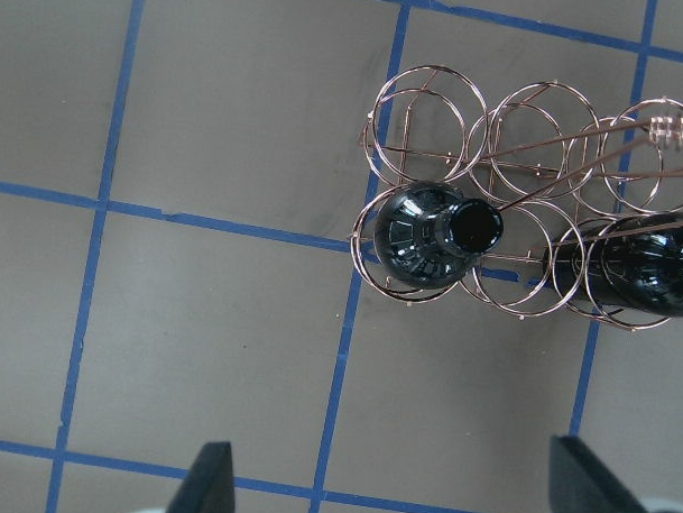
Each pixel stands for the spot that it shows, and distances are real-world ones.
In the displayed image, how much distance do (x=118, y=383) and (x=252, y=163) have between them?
0.792 feet

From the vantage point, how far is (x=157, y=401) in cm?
49.2

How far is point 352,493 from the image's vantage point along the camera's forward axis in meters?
0.499

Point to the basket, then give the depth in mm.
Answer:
[515, 124], 490 mm

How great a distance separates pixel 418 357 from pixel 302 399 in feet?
0.387

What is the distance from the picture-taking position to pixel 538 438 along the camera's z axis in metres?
0.500

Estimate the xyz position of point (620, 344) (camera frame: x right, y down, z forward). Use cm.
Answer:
(27.2, 8.5, 49.9)

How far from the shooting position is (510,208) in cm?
48.6

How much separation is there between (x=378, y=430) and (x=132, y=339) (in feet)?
0.811

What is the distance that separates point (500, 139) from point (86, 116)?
38.7cm

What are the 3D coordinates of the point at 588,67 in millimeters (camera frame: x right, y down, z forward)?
(236, -181, 489)

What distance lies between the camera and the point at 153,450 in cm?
49.3

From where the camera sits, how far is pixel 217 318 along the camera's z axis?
490mm

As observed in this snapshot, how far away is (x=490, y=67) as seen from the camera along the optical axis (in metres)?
0.487

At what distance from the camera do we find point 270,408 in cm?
49.4
